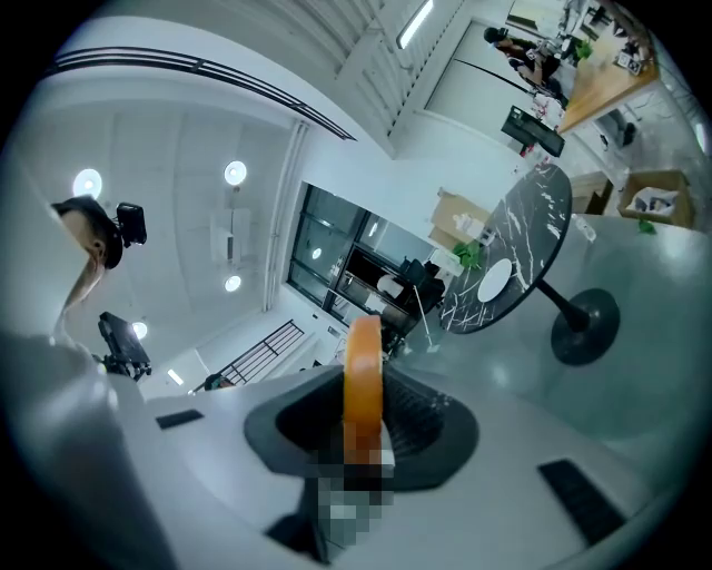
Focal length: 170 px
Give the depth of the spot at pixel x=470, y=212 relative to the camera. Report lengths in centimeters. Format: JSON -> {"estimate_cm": 228.4}
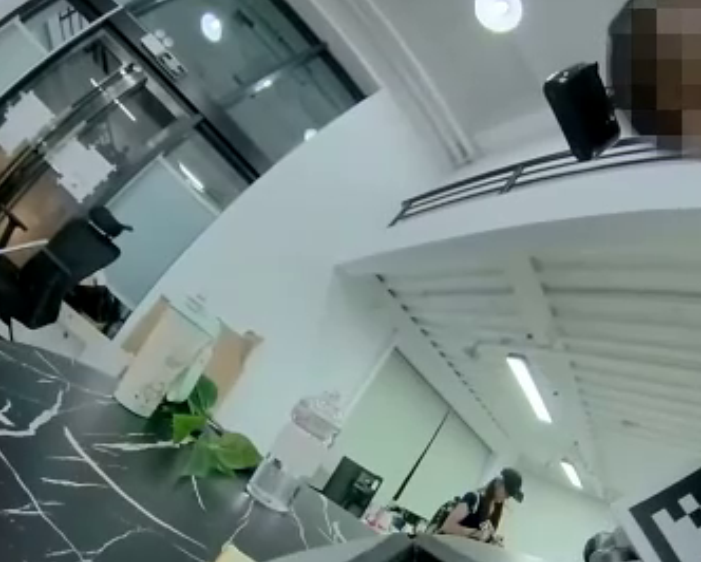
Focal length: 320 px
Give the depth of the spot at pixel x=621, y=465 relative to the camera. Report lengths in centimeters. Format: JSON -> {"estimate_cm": 252.6}
